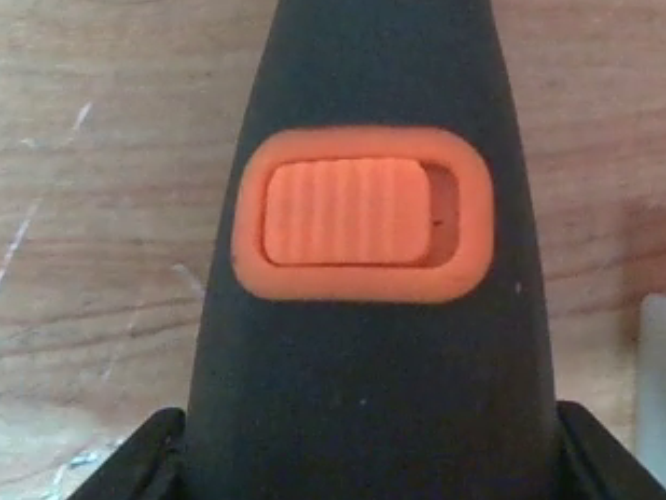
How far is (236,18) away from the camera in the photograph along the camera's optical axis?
0.381 ft

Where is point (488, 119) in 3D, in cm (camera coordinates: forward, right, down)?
(7.9, 1.5, -1.2)

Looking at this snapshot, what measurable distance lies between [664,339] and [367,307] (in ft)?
0.215

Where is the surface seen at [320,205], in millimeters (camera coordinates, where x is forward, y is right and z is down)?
(74, -1, -4)

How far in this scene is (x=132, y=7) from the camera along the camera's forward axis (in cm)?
11.5

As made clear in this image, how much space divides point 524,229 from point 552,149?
0.161ft

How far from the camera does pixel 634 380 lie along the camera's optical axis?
0.426 ft

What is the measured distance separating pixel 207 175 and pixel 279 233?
0.154 ft

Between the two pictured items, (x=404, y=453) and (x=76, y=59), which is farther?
(x=76, y=59)

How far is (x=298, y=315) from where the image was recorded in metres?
0.073

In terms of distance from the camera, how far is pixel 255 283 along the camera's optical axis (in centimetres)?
7.5

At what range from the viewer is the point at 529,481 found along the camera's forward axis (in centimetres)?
7.4

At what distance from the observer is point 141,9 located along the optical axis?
11.5 cm

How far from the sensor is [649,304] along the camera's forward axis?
126mm

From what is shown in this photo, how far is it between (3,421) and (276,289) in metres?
0.065

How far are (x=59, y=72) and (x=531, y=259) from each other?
2.82 inches

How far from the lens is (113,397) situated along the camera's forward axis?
0.399 feet

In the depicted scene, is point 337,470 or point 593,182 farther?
point 593,182

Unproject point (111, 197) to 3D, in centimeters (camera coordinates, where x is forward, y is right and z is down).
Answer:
(11.8, -3.1, -0.8)

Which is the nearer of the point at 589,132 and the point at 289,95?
the point at 289,95

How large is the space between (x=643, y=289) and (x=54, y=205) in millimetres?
88
